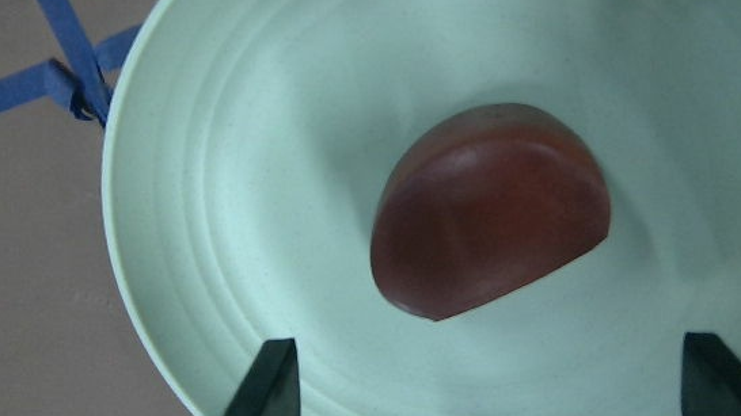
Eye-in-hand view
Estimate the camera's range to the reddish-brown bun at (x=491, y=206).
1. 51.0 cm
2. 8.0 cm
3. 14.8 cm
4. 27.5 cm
3
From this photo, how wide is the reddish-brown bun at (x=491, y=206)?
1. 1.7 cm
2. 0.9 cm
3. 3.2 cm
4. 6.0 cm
4
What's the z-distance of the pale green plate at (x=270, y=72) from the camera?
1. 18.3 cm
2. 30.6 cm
1
